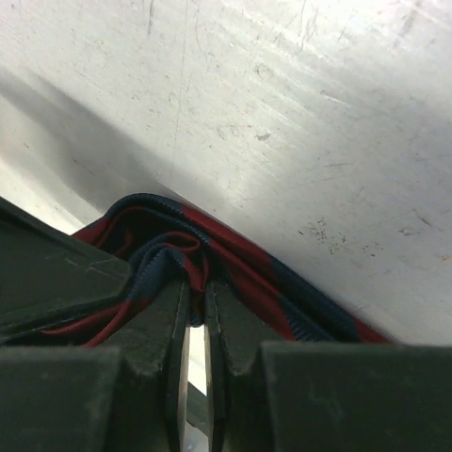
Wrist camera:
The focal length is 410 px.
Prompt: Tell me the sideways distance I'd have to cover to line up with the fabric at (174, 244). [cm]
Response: Left: 0.8 cm.

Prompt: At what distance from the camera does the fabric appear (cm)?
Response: Approx. 13.9 cm.

